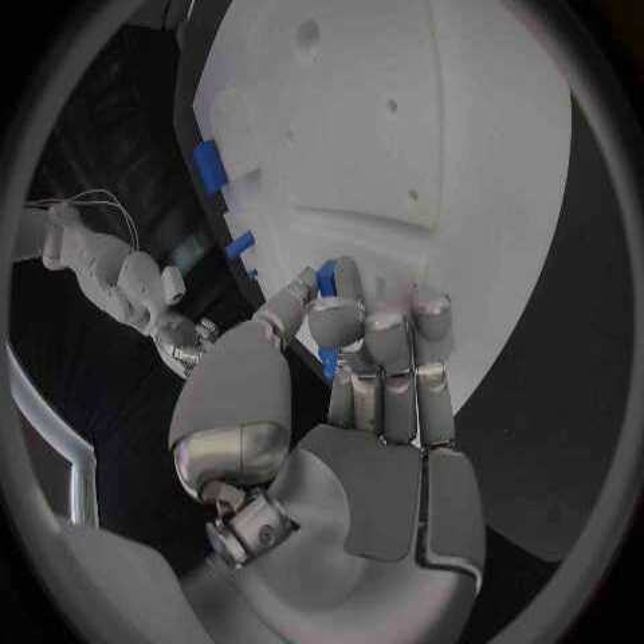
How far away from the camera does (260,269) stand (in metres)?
0.247

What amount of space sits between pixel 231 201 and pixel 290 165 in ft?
0.529

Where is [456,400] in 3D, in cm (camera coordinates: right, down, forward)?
(10.8, 5.1, 12.0)

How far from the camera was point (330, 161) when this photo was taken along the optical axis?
0.089 meters

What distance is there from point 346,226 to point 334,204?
16 mm

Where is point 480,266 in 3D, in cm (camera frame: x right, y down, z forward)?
(7.6, -2.2, 6.7)

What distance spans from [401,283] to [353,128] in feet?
0.236

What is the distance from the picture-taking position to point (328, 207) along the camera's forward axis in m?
0.109

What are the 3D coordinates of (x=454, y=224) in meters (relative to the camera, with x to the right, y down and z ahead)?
(0.061, -0.037, 0.069)

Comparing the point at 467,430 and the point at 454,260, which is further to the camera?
the point at 467,430

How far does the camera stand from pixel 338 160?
8.5 cm

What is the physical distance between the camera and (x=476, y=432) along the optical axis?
0.120m

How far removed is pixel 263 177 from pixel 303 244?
0.224ft

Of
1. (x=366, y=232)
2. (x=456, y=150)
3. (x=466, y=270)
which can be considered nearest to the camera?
(x=456, y=150)

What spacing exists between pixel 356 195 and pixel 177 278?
0.319 meters

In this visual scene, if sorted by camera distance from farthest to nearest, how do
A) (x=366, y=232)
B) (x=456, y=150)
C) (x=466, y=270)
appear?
(x=366, y=232), (x=466, y=270), (x=456, y=150)

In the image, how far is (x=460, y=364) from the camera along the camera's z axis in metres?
0.103

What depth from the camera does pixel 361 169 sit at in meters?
0.080

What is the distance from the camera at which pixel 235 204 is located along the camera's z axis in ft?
0.707

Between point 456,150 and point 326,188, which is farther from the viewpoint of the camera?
point 326,188

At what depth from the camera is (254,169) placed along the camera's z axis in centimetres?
14.0

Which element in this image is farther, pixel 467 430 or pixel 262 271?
pixel 262 271

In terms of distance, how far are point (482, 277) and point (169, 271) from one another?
39.3 cm
